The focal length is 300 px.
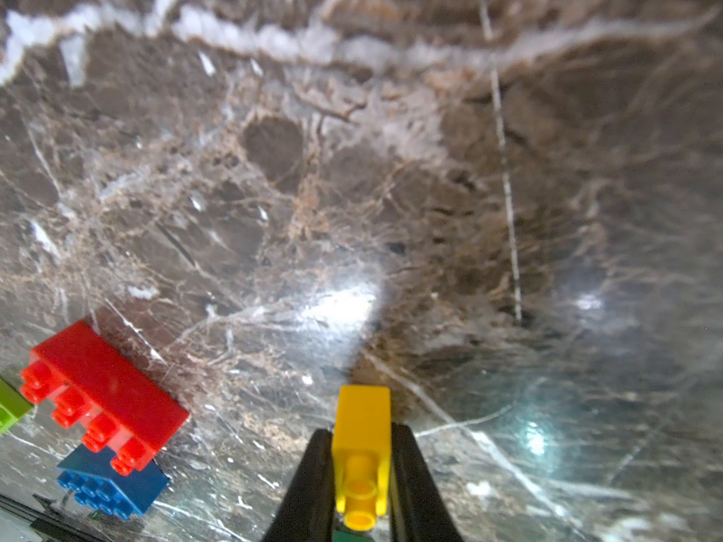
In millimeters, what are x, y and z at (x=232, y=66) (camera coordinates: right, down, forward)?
(-28, -42, 67)

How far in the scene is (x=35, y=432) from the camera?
244 mm

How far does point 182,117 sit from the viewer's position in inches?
3.01

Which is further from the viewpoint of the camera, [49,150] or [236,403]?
[236,403]

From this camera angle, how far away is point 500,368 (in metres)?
0.080

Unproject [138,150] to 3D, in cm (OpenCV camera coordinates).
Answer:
(-6.3, -3.2, 8.5)

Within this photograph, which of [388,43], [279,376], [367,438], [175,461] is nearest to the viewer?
[388,43]

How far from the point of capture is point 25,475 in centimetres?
33.2

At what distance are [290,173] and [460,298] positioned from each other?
5.0 cm

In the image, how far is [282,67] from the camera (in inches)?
2.51

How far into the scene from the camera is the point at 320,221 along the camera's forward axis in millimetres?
77

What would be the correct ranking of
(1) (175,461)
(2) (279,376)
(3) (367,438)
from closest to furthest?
1. (3) (367,438)
2. (2) (279,376)
3. (1) (175,461)

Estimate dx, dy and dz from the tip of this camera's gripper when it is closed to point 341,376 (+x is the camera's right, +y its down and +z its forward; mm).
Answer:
(-7, -18, 5)

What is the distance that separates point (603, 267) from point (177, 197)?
108 mm

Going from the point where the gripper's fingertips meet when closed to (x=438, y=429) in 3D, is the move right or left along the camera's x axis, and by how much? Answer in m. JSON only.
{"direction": "right", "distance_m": 0.024}

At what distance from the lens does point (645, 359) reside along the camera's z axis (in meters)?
0.067

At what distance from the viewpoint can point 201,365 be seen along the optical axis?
0.408ft

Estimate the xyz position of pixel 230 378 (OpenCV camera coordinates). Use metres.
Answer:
(-0.052, 0.040, 0.122)

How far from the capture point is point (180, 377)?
13.4 cm

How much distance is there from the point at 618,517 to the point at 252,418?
0.130m

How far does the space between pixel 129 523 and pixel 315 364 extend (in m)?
0.335

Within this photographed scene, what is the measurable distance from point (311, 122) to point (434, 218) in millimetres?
34

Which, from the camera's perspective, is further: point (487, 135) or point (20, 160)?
point (20, 160)

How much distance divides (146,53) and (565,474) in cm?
15.3

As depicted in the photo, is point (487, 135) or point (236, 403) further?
point (236, 403)

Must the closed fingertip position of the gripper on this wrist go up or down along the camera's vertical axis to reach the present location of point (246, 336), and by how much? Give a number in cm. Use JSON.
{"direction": "up", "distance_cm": 2.9}

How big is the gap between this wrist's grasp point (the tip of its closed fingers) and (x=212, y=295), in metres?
0.067
